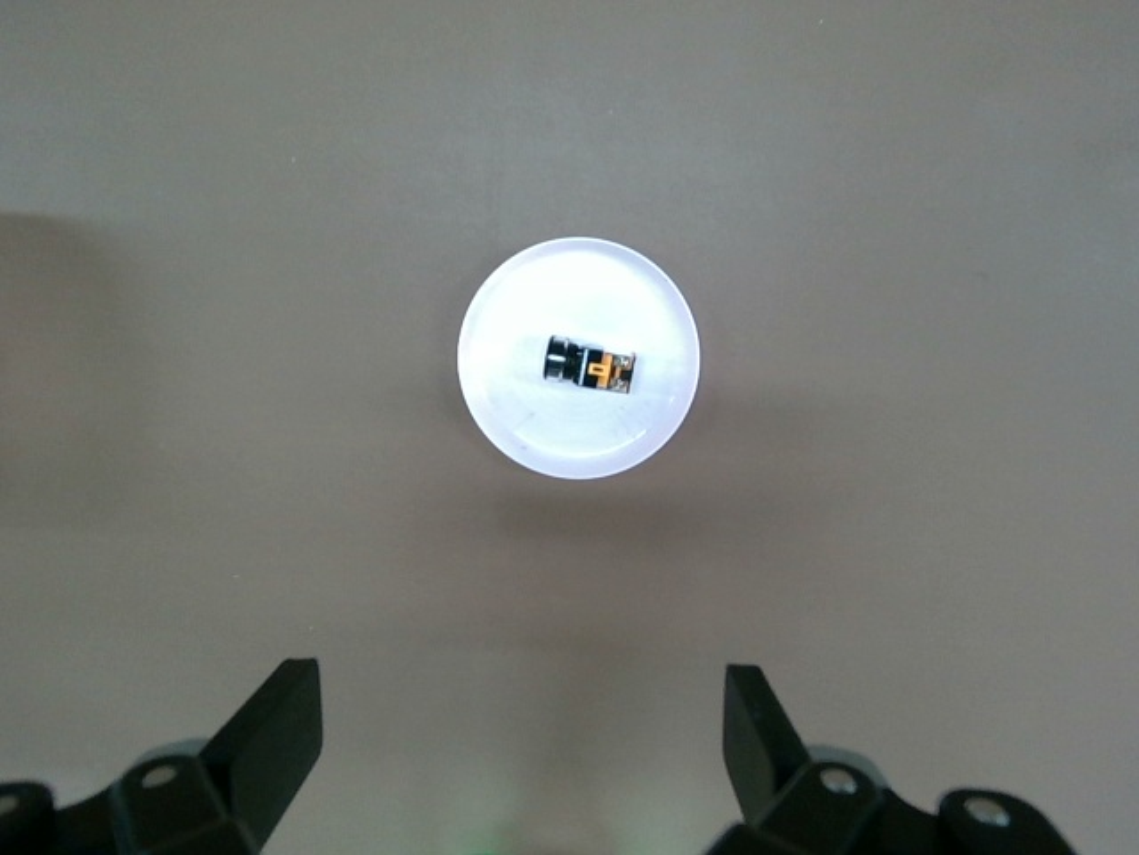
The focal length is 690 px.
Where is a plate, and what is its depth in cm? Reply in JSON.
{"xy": [581, 437], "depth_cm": 54.4}
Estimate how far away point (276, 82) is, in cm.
49.9
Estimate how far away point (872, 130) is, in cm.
49.3
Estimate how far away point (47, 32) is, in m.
0.497
